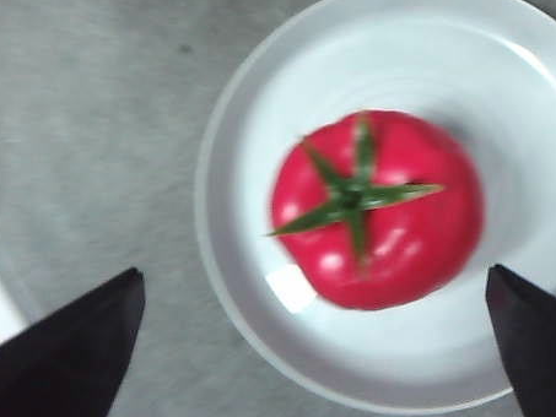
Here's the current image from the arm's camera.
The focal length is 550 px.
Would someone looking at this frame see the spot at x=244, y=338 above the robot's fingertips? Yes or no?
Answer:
No.
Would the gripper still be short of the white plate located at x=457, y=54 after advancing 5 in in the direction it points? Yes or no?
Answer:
yes
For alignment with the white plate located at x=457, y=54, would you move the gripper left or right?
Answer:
With respect to the fingers, the white plate located at x=457, y=54 is located on the right.
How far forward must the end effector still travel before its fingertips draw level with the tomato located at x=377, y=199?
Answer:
Moving straight along its axis, the tool tip reaches the level of the tomato located at x=377, y=199 after 6.5 cm.
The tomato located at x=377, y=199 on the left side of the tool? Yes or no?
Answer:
no
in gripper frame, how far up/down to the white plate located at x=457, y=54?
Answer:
For the arm to point straight at the white plate located at x=457, y=54, its up/down shift in the gripper's frame is 2.2 cm up.
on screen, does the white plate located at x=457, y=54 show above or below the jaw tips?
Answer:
In the photo, the white plate located at x=457, y=54 is above the jaw tips.
